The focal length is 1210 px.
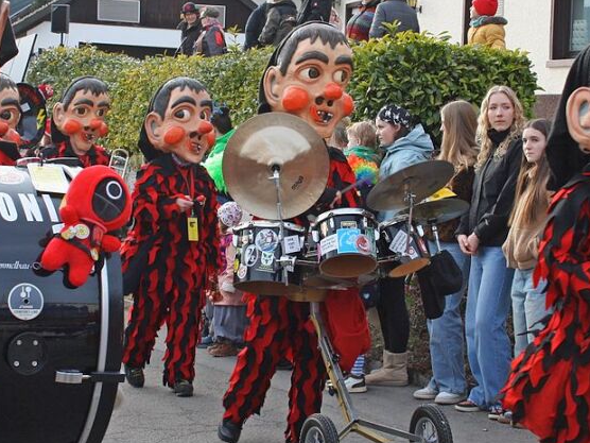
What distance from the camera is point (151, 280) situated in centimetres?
819

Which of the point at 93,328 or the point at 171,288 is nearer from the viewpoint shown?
the point at 93,328

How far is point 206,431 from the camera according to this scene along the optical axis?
7106 millimetres

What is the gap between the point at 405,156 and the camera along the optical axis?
317 inches

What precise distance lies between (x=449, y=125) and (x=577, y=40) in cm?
1048

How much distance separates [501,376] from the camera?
756cm

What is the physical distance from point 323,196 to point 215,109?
18.8 ft

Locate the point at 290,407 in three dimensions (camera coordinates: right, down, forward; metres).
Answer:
(-0.03, 1.01, 6.61)

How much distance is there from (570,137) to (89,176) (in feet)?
8.75

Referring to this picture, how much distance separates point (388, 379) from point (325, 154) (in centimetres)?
314

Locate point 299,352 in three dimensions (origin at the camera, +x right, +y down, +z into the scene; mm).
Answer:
(24, 693, 6453)

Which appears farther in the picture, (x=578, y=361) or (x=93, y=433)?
(x=578, y=361)

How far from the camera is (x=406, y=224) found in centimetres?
583

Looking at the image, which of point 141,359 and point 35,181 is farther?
point 141,359

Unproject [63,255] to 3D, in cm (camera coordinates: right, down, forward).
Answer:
(-56, 8, 291)

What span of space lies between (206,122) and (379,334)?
229cm

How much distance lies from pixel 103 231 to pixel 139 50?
3613 centimetres

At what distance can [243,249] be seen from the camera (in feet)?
19.9

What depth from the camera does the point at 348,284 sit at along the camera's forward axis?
6000 millimetres

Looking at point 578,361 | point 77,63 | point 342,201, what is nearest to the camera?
point 578,361

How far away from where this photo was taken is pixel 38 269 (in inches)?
116

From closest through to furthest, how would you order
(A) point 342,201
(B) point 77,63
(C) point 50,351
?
(C) point 50,351 < (A) point 342,201 < (B) point 77,63

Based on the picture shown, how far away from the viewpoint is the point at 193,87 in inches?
328
